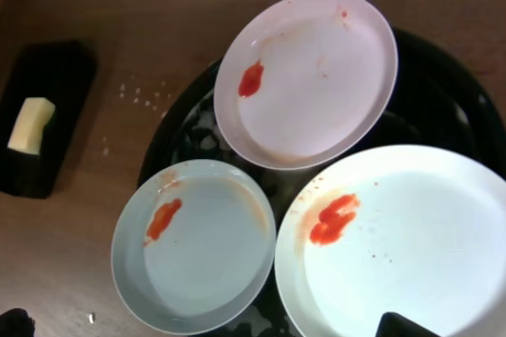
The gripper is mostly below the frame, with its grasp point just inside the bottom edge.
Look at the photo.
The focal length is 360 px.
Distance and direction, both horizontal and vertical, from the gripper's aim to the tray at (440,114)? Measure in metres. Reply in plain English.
The lateral and vertical move bringing the gripper in line with the tray is 0.208 meters right and 0.008 meters up.
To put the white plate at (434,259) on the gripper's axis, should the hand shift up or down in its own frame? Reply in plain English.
In the gripper's own frame, the vertical direction toward the white plate at (434,259) is down.
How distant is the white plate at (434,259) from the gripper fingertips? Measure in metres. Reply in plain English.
The gap between the jaw tips and the white plate at (434,259) is about 0.262 meters.
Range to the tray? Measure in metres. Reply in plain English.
Relative to the camera, the tray sits at a depth of 0.314 meters.
